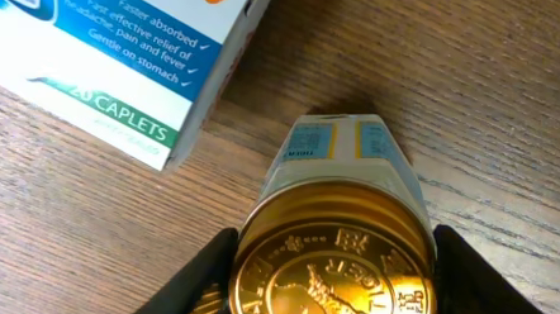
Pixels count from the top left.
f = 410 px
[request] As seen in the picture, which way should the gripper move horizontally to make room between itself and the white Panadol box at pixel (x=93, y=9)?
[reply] right
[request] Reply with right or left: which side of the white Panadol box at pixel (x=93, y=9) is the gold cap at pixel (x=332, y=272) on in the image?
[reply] right
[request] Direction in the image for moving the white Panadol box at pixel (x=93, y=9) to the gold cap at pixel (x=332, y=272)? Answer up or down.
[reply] down
